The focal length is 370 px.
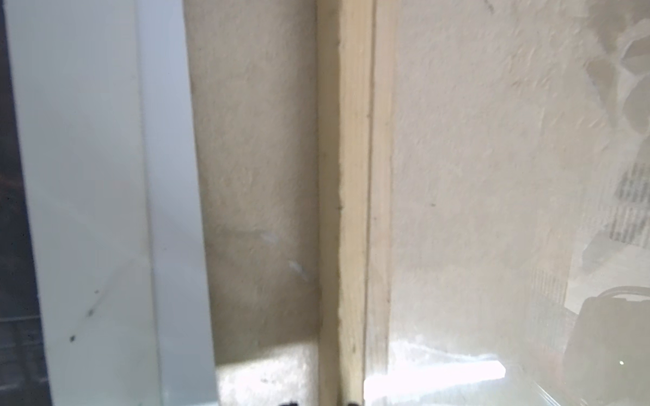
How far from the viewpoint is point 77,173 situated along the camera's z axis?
86mm

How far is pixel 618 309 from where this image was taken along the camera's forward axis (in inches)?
5.75

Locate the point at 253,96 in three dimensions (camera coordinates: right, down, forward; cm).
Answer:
(-1.9, -2.6, 9.8)

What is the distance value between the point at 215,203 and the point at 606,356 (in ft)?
0.537

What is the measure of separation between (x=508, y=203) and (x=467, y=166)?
2.1 centimetres

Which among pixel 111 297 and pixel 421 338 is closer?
pixel 111 297

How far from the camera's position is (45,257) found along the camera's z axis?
87mm

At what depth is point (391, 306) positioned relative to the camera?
118 millimetres

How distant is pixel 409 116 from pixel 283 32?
42 millimetres

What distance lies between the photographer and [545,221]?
0.129 m

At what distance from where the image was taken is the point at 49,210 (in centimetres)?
8.5

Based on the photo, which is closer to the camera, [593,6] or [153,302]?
[153,302]

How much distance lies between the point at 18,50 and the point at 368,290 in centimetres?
10.4

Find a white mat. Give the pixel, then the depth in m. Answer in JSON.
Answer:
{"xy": [82, 185], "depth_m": 0.087}

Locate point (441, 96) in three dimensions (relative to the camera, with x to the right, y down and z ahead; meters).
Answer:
(0.035, -0.030, 0.112)

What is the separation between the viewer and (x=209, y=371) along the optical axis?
10.3 cm

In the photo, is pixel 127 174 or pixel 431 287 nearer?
pixel 127 174

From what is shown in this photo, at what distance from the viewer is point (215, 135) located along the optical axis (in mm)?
97
